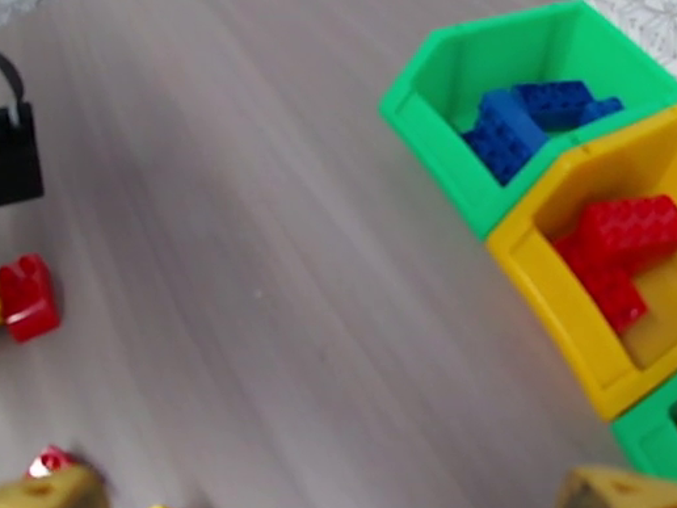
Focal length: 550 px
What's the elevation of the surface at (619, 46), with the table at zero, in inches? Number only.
2.9
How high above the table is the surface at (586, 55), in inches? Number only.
1.9
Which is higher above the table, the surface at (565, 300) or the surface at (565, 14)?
surface at (565, 14)
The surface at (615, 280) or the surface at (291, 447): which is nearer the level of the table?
surface at (291, 447)
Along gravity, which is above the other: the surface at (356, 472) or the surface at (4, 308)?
surface at (4, 308)
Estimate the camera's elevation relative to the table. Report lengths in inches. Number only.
10.9
